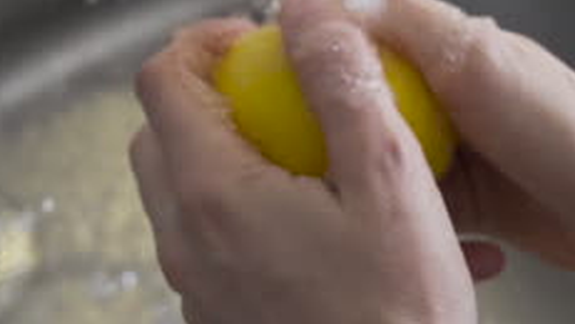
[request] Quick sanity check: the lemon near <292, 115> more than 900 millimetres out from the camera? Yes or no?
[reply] No.
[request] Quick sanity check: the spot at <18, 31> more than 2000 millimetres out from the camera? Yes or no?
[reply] No.
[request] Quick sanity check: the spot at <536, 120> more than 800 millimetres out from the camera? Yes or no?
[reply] No.
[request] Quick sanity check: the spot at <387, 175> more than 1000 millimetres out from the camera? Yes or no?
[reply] No.
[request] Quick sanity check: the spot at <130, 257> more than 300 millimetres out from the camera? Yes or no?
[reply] Yes.
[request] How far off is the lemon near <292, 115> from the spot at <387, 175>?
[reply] Approx. 6 centimetres.
